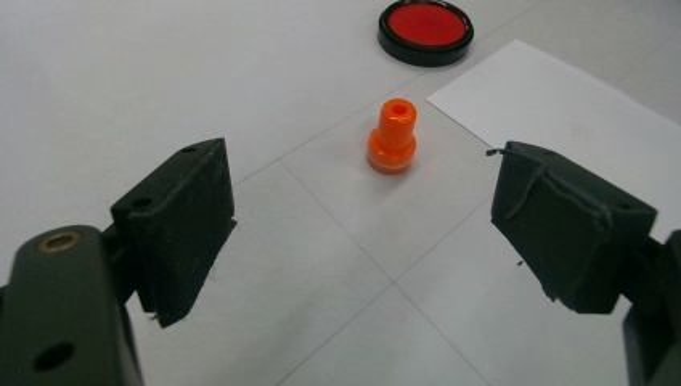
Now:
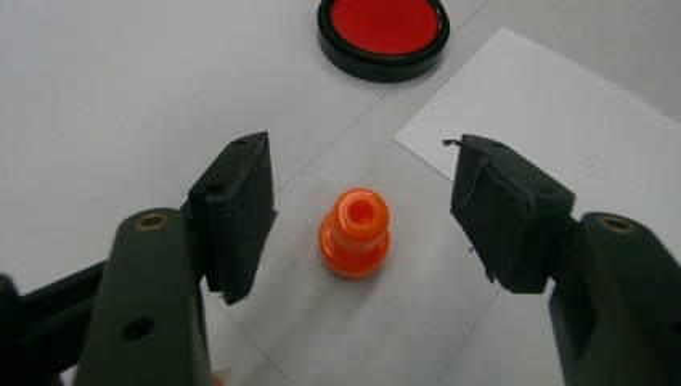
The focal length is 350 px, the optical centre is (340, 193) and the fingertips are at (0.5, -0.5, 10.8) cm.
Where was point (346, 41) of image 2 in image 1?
[397, 34]
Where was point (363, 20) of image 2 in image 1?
[411, 23]
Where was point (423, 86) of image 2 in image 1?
[451, 70]
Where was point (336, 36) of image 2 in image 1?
[390, 31]
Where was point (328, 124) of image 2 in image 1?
[379, 87]
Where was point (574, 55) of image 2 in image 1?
[571, 61]
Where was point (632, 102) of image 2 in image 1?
[615, 94]
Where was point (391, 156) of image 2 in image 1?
[423, 111]
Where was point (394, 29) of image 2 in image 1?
[432, 30]
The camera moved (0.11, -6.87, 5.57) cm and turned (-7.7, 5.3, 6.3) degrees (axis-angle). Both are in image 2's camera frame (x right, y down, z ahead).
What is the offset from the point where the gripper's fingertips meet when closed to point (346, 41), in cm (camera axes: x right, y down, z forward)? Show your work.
Same point in image 1: (397, 34)
Lens distortion: small
Corrected for the turn = (397, 34) rotated by (7.7, -5.3, -6.3) degrees = (346, -29)
Shift in y = -29 - 41 = -70 px
Pixels from centre = -29 - 193 = -222 px
Depth = (focal length * move down - pixels from centre * move ahead) / shift = (350 * (-6.87) - (-222) * 5.57) / (-70) = (-2404.5 - (-1236.54)) / (-70) = -1167.96 / (-70) = 16.7 cm
Right of the camera = (x - centre x) * depth / focal length = (346 - 340) * 16.7 / 350 = 0.3 cm
Down from the camera = (y - centre y) * depth / focal length = (41 - 193) * 16.7 / 350 = -7.3 cm
Offset = (right, down, depth) - fingertips = (0.3, -7.3, 16.7) - (0.5, -0.5, 10.8) = (-0.2, -6.8, 5.9) cm
Between the fingers? no
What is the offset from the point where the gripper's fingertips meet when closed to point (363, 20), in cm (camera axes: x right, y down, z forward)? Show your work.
Same point in image 1: (411, 23)
Lens distortion: small
Corrected for the turn = (411, 23) rotated by (7.7, -5.3, -6.3) degrees = (359, -43)
Shift in y = -43 - 20 = -63 px
Pixels from centre = -43 - 193 = -236 px
Depth = (focal length * move down - pixels from centre * move ahead) / shift = (350 * (-6.87) - (-236) * 5.57) / (-63) = (-2404.5 - (-1314.52)) / (-63) = -1089.98 / (-63) = 17.3 cm
Right of the camera = (x - centre x) * depth / focal length = (363 - 340) * 17.3 / 350 = 1.1 cm
Down from the camera = (y - centre y) * depth / focal length = (20 - 193) * 17.3 / 350 = -8.6 cm
Offset = (right, down, depth) - fingertips = (1.1, -8.6, 17.3) - (0.5, -0.5, 10.8) = (0.6, -8.1, 6.5) cm
Between the fingers? no
